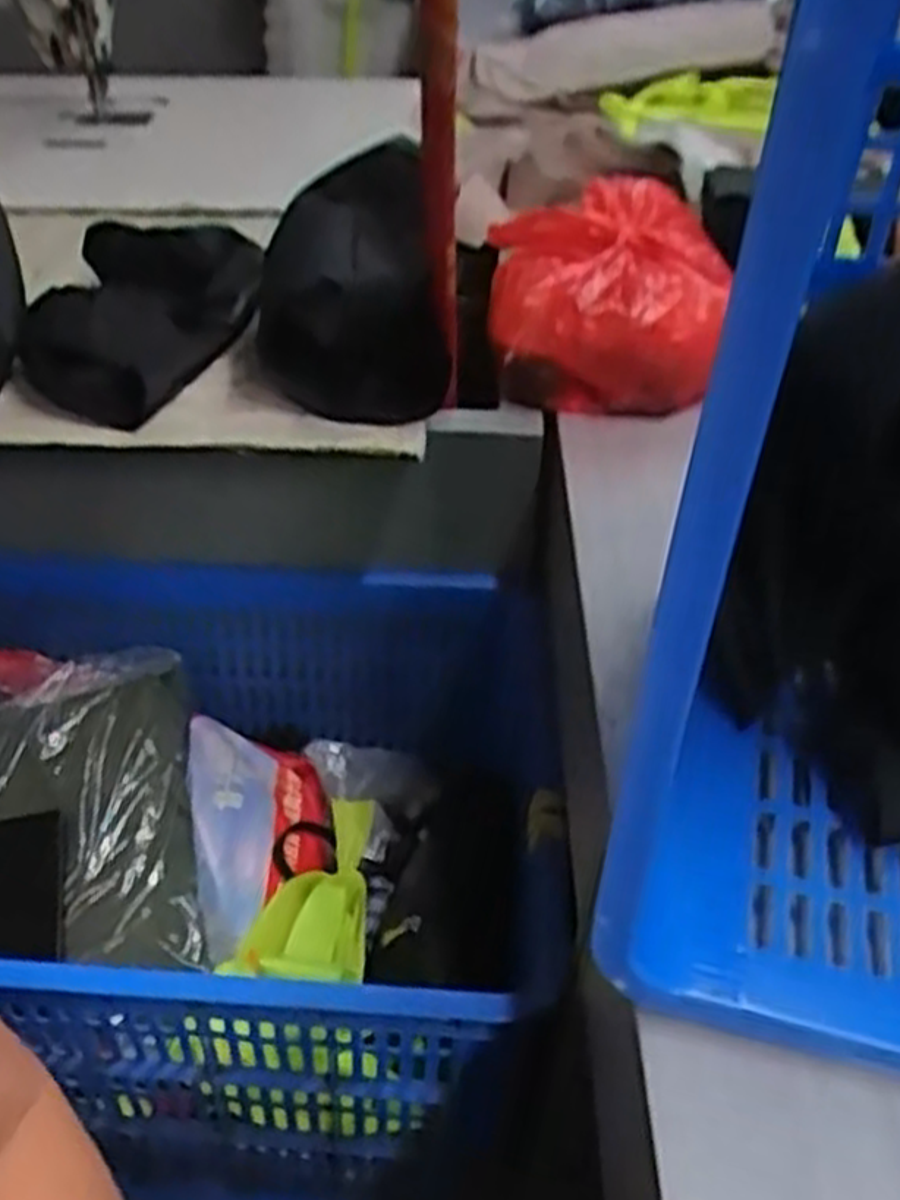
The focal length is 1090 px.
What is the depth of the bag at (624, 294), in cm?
88.4
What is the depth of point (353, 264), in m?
0.77
